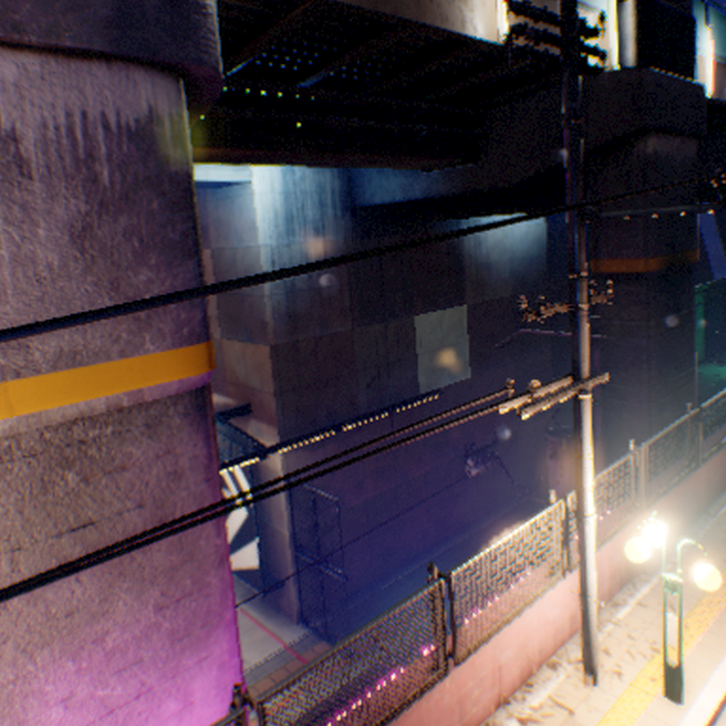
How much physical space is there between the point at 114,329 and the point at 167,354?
1.93 ft

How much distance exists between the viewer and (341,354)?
20.2 m

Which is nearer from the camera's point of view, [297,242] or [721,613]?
[721,613]

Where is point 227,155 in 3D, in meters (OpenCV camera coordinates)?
(-2.64, -4.11, 11.72)

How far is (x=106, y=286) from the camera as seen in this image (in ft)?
19.1

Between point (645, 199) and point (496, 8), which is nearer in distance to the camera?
point (496, 8)

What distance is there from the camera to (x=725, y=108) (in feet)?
63.3

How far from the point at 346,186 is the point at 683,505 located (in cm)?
1339

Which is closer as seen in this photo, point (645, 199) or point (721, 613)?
point (721, 613)

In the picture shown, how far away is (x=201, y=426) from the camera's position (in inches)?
266

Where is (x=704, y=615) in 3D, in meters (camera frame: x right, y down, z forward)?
(5.22, 3.80, 9.35)

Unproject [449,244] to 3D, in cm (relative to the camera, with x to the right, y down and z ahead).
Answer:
(337, -466, 2304)

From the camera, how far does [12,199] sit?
523 cm

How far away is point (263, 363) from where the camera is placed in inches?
740

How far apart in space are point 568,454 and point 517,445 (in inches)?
535

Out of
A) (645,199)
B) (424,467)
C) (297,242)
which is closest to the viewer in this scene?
(645,199)

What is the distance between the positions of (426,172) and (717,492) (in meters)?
10.9

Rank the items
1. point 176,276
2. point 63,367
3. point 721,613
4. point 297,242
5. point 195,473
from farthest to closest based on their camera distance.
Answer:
point 297,242 → point 721,613 → point 195,473 → point 176,276 → point 63,367

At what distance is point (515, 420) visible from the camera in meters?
27.1

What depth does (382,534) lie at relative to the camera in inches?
881

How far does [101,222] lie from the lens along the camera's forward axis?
571cm

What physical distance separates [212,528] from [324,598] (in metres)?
13.1

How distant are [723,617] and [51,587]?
9145 millimetres
